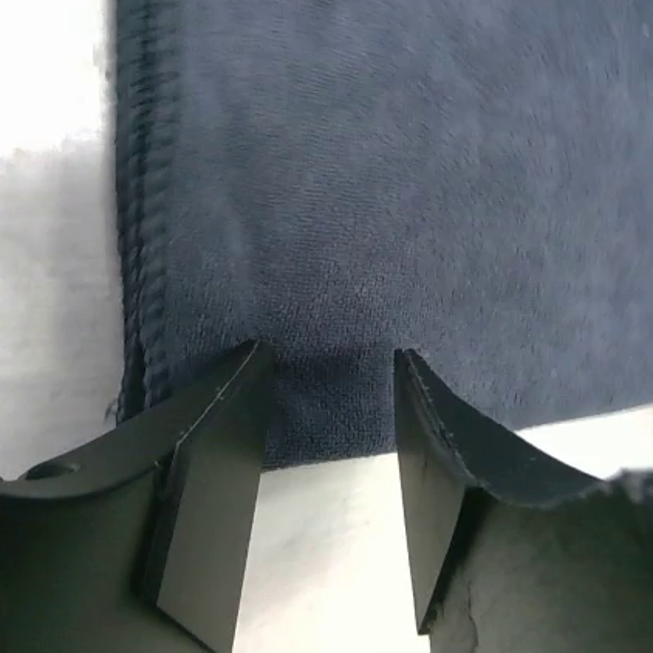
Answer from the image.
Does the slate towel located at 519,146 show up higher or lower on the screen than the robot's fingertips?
higher

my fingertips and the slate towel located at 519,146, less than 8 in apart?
yes

